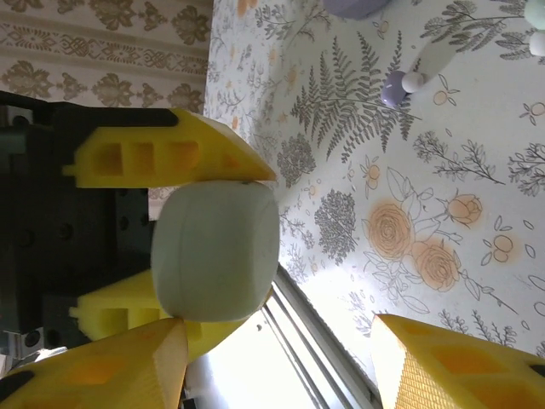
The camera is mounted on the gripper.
the spot at (x=32, y=252) camera range: 112 millimeters
the spot at (x=287, y=324) camera range: 364 millimeters
the spot at (x=342, y=44) camera range: 268 millimeters
the spot at (x=239, y=89) camera range: 469 millimeters
the spot at (x=352, y=25) camera range: 257 millimeters
the spot at (x=191, y=176) camera range: 108 millimeters
measured depth of the spot at (x=77, y=214): 127 millimeters
Distance (the spot at (x=32, y=252), the spot at (x=191, y=176)): 61 millimeters
